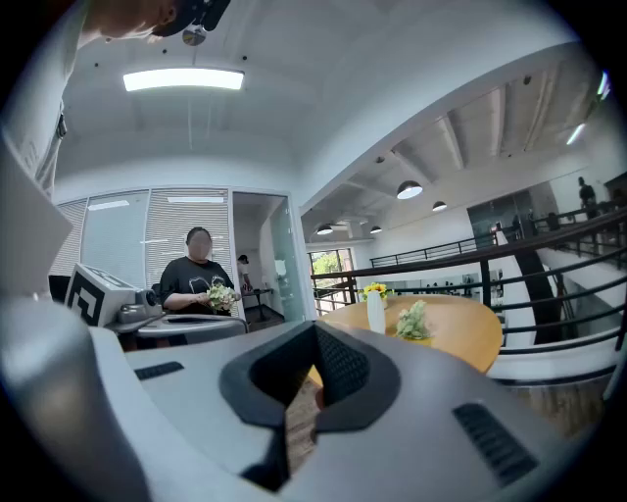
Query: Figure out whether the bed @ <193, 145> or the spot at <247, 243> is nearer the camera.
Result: The camera can't see the bed from here.
Query: Is there a vase in view? Reply YES or NO.
Result: YES.
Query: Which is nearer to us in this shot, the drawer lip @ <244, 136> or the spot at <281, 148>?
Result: There isn't a drawer lip in this view.
